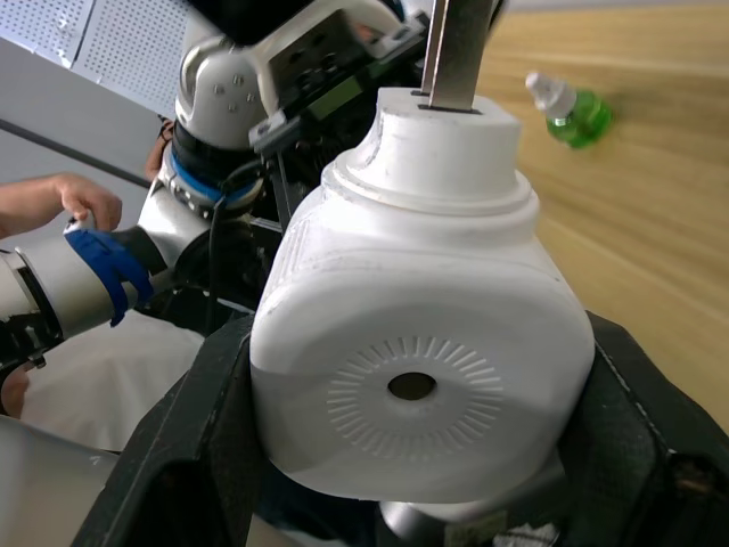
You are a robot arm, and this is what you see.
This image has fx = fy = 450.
The depth of the white cap is 348 millimetres.
The real width of the white cap is roughly 25 millimetres.
